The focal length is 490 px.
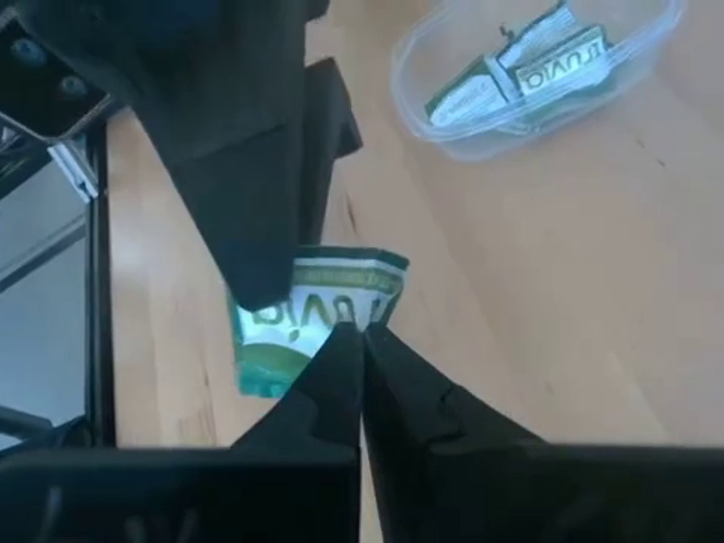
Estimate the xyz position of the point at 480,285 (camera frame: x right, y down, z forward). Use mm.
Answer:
(64, 8, 275)

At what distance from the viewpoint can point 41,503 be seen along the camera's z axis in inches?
1.26

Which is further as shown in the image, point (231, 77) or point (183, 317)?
point (183, 317)

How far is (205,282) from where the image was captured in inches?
14.36

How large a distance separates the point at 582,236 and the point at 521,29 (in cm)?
12.7

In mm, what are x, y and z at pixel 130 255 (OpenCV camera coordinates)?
(-206, -14, 417)

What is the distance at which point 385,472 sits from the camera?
0.08 m

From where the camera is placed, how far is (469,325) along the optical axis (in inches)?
10.57

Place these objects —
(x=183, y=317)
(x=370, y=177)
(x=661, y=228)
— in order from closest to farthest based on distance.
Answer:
(x=661, y=228), (x=370, y=177), (x=183, y=317)

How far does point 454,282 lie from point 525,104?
10.4 cm

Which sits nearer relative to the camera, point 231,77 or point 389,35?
point 231,77

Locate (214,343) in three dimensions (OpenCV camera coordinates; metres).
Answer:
(-0.105, 0.051, 0.339)

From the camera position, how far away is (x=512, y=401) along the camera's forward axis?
0.806 ft

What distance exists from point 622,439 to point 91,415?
347mm

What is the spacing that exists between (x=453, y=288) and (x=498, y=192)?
2.47 inches

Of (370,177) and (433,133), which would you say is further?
(370,177)

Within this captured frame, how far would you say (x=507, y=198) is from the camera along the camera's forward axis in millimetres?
287

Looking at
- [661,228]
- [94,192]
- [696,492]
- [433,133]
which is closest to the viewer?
[696,492]

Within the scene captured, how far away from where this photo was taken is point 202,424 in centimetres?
31.7

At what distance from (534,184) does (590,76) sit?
0.06m

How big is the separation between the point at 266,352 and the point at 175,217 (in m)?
0.33

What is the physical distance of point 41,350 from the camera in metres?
1.66

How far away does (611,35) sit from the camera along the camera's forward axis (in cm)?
28.9
